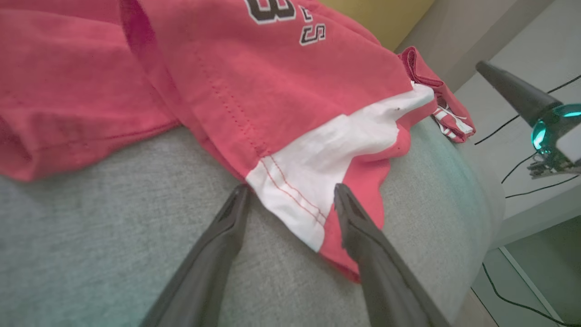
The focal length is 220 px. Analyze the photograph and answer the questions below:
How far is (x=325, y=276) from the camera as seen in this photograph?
0.361 feet

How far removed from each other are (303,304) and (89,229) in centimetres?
8.6

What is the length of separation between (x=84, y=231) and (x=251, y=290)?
6.1 centimetres

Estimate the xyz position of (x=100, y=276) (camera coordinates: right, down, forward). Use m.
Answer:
(-0.057, 0.031, 0.064)

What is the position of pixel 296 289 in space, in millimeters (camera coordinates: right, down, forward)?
(2, 52, 98)

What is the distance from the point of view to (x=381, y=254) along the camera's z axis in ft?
0.23

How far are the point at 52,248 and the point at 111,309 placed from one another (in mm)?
25

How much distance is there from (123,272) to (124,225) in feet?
0.05

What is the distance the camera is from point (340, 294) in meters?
0.11

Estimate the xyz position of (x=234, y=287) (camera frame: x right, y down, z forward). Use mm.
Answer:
(-22, 44, 84)

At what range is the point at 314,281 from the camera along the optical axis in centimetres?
10.6

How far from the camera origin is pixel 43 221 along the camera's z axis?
6.3 centimetres

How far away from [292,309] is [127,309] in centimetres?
6.0

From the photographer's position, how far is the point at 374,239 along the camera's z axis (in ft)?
0.24

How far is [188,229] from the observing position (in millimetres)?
82

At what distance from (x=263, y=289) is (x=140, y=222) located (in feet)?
0.17

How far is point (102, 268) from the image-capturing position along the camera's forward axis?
65mm

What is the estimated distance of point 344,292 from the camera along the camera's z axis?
0.11 meters
